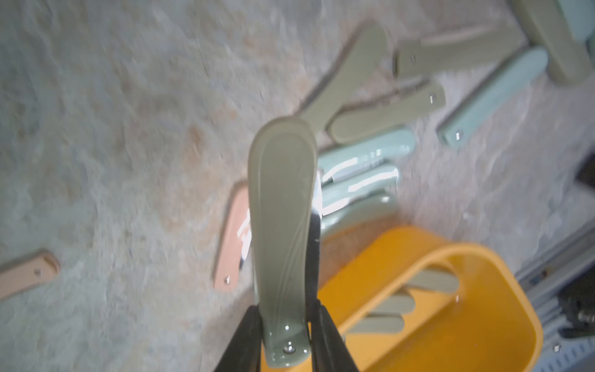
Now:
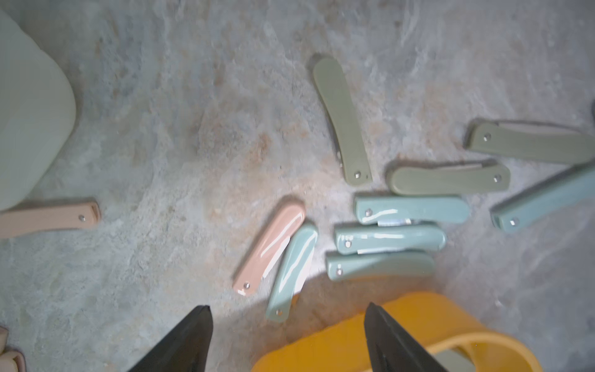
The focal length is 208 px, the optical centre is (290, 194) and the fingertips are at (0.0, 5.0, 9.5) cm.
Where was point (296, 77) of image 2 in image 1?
[205, 56]
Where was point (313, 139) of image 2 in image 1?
[244, 116]
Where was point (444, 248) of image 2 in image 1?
[402, 182]
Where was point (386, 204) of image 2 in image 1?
[335, 157]
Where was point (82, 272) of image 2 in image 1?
[63, 324]
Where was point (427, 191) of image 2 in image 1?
[370, 131]
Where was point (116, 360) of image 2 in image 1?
out of view
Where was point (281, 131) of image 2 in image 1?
[209, 118]
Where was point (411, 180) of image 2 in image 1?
[352, 125]
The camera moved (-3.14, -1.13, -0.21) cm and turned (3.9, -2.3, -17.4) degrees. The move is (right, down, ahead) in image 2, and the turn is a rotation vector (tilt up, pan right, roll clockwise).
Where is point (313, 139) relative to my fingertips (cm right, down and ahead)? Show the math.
Match in image 1: (244, 116)
Lens distortion: small
With the camera's turn undone = (244, 116) rotated by (-3.9, 2.3, 17.4) degrees = (276, 123)
Parallax in x = 276 - 313 = -37 px
Pixels from centre = 276 - 290 = -14 px
Depth = (focal length * move right - pixels from centre * move ahead) / parallax = (208 * (-3.14) - (-14) * (-0.21)) / (-37) = (-653.12 - 2.94) / (-37) = -656.06 / (-37) = 17.7 cm
Right of the camera: about 2.0 cm
Down from the camera: about -4.3 cm
Offset = (right, down, depth) - fingertips = (2.0, -4.3, 17.7) - (0.0, 5.0, 9.5) = (2.0, -9.3, 8.2) cm
Is that point where the fingertips would close? no
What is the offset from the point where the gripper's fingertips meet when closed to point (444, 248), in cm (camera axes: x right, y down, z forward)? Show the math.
Match in image 1: (402, 182)
Lens distortion: small
With the camera's turn undone = (402, 182) rotated by (-3.9, 2.3, 17.4) degrees = (410, 232)
Parallax in x = 410 - 444 = -34 px
Pixels from centre = 410 - 290 = 120 px
Depth = (focal length * move right - pixels from centre * move ahead) / parallax = (208 * (-3.14) - 120 * (-0.21)) / (-34) = (-653.12 - (-25.2)) / (-34) = -627.92 / (-34) = 18.5 cm
Right of the camera: about 13.8 cm
Down from the camera: about 4.5 cm
Offset = (right, down, depth) - fingertips = (13.8, 4.5, 18.5) - (0.0, 5.0, 9.5) = (13.8, -0.5, 9.0) cm
Is that point where the fingertips would close? no
